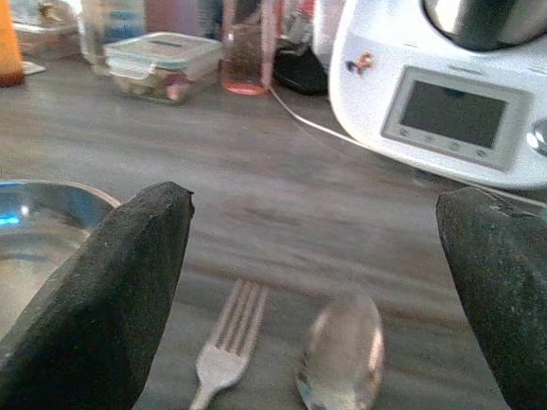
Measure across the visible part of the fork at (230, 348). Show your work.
Physical span ≈ 2.4 cm
Edges: (208, 338), (249, 358)
Span in the image = √((249 − 208)² + (358 − 338)²) = 46 px
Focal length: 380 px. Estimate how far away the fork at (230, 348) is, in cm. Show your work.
Distance from the camera = focal length × physical span ÷ span in the image = 380 × 2.4 ÷ 46 = 19.8 cm
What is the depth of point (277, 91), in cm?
58.5
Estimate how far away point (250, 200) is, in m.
0.321
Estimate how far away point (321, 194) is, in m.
0.341
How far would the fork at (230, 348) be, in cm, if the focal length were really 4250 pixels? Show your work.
Distance from the camera = focal length × physical span ÷ span in the image = 4250 × 2.4 ÷ 46 = 221.7 cm
